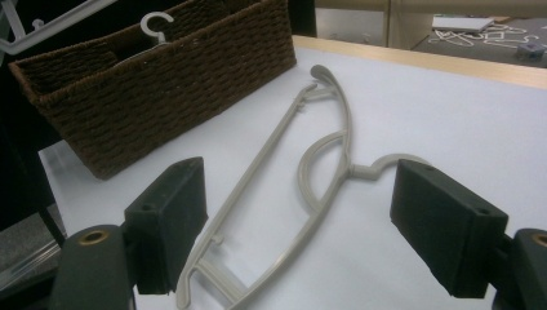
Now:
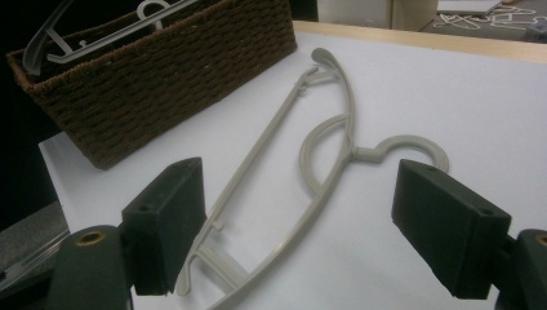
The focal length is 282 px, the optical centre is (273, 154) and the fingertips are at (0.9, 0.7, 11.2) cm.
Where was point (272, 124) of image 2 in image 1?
[272, 139]
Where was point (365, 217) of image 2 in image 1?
[362, 233]
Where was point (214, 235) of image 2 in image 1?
[214, 249]
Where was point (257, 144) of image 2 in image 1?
[256, 158]
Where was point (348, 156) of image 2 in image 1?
[345, 173]
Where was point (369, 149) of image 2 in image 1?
[365, 166]
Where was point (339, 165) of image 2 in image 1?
[337, 182]
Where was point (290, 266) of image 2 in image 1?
[289, 281]
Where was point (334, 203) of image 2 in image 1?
[332, 218]
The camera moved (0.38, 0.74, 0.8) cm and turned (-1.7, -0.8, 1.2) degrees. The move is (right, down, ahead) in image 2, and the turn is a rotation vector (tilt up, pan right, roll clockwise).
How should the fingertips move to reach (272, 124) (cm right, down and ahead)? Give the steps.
In image 1: (272, 139)
Lens distortion: small
Corrected for the turn = (272, 139) rotated by (1.7, 0.8, -1.2) degrees = (276, 131)
Shift in y = 131 - 124 = 7 px, too small to triangulate
Depth ≈ 34.6 cm
Right of the camera = (x - centre x) · depth / focal length = (272 - 273) · 34.6 / 282 = -0.1 cm
Down from the camera = (y - centre y) · depth / focal length = (124 - 154) · 34.6 / 282 = -3.7 cm
Offset = (right, down, depth) - fingertips = (-0.1, -3.7, 34.6) - (0.9, 0.7, 11.2) = (-1.0, -4.4, 23.4) cm
Is that point where the fingertips would close? no
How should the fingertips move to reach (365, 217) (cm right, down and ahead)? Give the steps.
In image 1: (362, 233)
Lens distortion: small
Corrected for the turn = (362, 233) rotated by (1.7, 0.8, -1.2) degrees = (367, 222)
Shift in y = 222 - 217 = 5 px, too small to triangulate
Depth ≈ 23.4 cm
Right of the camera = (x - centre x) · depth / focal length = (365 - 273) · 23.4 / 282 = 7.6 cm
Down from the camera = (y - centre y) · depth / focal length = (217 - 154) · 23.4 / 282 = 5.2 cm
Offset = (right, down, depth) - fingertips = (7.6, 5.2, 23.4) - (0.9, 0.7, 11.2) = (6.7, 4.5, 12.2) cm
Is that point where the fingertips would close? no
